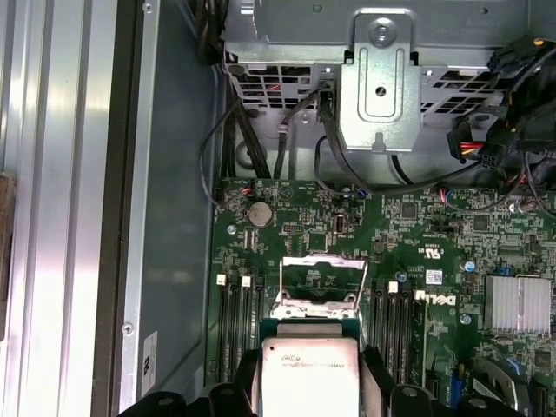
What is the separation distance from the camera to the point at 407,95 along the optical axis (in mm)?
205

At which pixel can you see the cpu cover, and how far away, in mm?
[314, 306], 274 mm

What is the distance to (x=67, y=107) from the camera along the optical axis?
1.081ft

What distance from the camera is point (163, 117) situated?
0.604 feet

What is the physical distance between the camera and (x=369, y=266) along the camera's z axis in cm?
28.3

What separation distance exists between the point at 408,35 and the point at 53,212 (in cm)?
33.7

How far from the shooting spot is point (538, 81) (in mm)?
207

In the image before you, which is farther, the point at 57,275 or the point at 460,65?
the point at 57,275

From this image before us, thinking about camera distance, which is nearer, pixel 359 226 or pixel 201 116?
pixel 201 116

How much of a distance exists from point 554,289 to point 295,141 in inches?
9.59

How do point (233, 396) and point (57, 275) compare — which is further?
point (57, 275)

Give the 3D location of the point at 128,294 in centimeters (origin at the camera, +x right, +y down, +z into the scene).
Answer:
(-6.2, 3.4, 14.3)

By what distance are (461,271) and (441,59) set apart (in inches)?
6.52

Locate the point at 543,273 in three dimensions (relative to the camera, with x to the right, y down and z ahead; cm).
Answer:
(21.4, 4.8, 27.3)

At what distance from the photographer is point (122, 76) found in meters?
0.145

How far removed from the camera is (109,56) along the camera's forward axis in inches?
12.99

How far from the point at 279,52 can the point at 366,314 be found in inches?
8.15

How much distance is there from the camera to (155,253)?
183 millimetres
